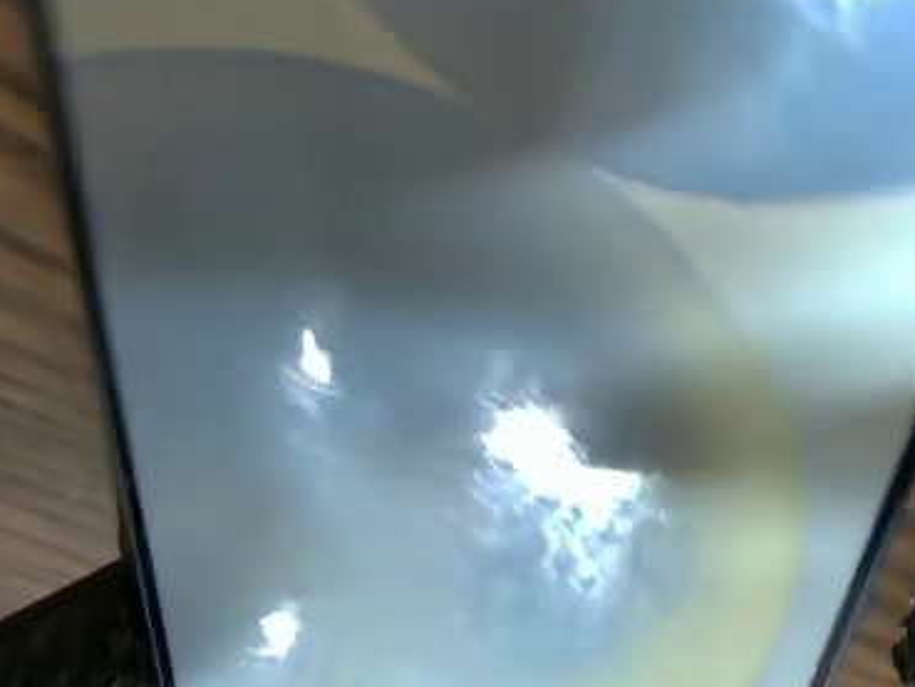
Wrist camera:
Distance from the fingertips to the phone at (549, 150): 5.5 centimetres.
